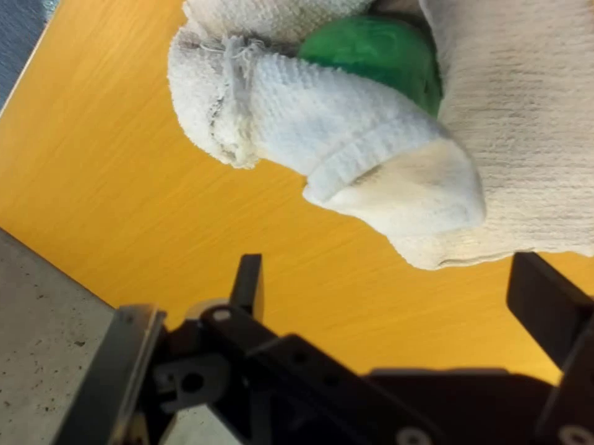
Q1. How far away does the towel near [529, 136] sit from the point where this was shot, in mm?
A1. Around 258 millimetres

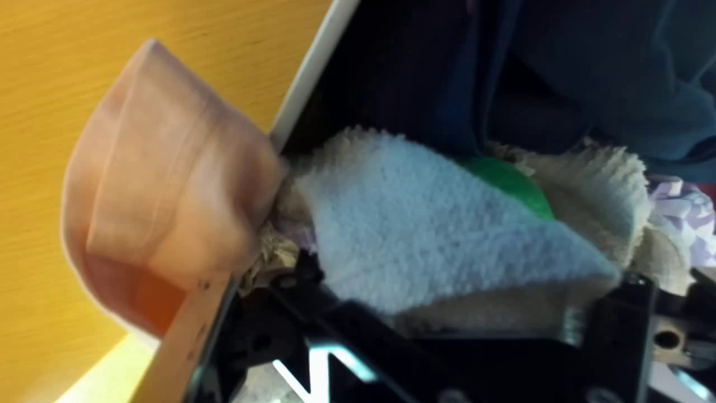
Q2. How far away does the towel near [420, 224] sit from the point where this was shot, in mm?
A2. Around 117 millimetres

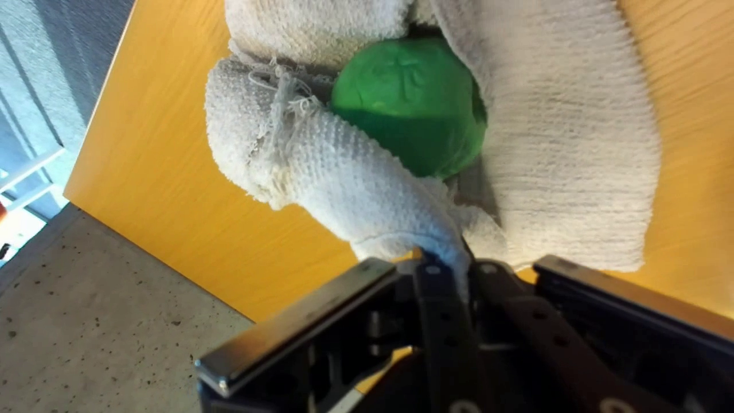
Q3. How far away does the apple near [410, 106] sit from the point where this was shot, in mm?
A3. Around 188 millimetres

